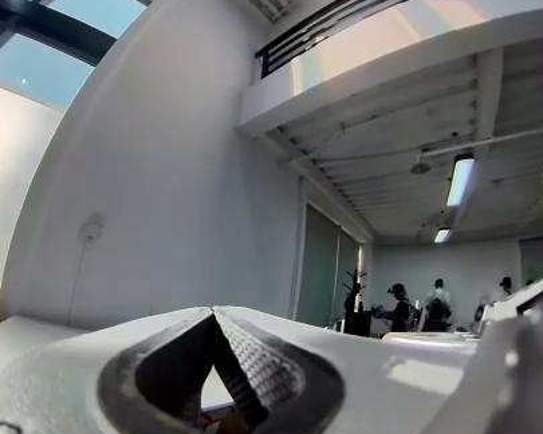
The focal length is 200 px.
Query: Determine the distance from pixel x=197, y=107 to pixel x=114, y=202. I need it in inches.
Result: Pixel x=197, y=107 and pixel x=114, y=202 are 37.4 inches apart.
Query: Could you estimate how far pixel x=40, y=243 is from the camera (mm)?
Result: From where the picture was taken, pixel x=40, y=243 is about 531 millimetres away.
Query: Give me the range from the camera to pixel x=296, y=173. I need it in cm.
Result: Along the camera's viewing axis, pixel x=296, y=173 is 243.1 centimetres out.
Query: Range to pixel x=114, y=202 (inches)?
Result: Pixel x=114, y=202 has a depth from the camera of 33.2 inches.
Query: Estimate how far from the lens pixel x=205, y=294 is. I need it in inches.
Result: The camera sees pixel x=205, y=294 at a depth of 49.5 inches.
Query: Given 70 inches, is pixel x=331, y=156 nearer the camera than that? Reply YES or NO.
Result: NO
